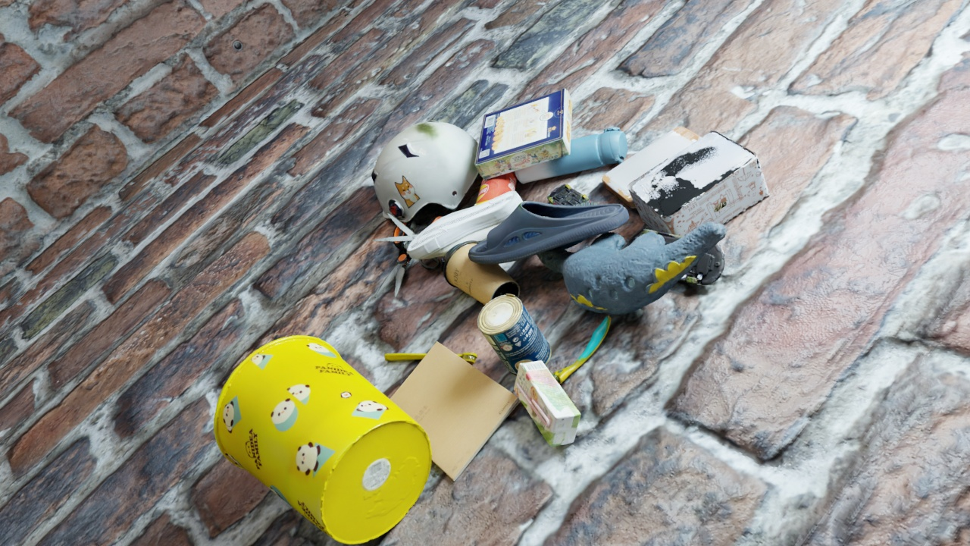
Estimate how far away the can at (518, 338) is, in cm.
104.5
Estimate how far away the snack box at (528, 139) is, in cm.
136.1
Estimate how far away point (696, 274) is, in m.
1.02
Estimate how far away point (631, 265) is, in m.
0.99
